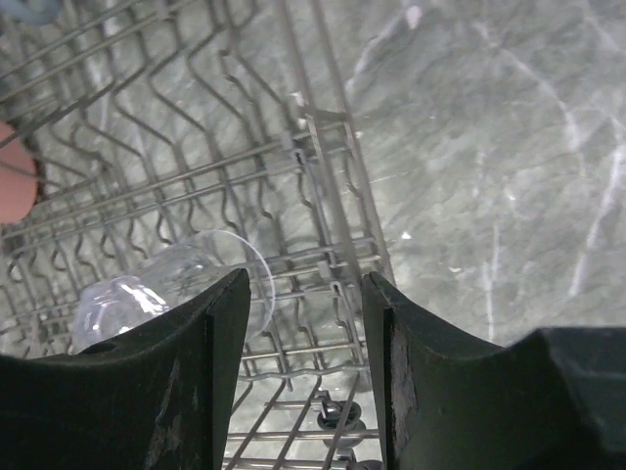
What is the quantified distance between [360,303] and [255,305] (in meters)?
0.079

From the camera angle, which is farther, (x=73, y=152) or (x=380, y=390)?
(x=73, y=152)

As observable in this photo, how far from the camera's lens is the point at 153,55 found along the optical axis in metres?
0.260

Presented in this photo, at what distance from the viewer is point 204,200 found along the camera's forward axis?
27.5 centimetres

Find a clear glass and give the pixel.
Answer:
(166, 284)

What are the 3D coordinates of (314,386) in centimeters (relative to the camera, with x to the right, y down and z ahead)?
(-0.4, 11.4, 28.5)

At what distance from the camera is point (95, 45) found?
27.1 centimetres

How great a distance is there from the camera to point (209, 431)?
8.8cm

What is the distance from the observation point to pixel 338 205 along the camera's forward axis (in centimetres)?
24.6

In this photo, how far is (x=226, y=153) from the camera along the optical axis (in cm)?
26.1

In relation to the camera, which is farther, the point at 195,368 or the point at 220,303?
the point at 220,303

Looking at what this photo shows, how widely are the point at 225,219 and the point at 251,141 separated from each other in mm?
59

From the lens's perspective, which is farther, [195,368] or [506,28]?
[506,28]

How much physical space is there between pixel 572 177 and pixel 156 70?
267 millimetres

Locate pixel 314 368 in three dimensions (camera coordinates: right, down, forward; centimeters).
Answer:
(-0.4, 10.0, 28.2)

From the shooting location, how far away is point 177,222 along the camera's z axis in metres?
0.286

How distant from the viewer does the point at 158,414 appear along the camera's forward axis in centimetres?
6.2

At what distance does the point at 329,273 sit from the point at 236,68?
0.146 metres
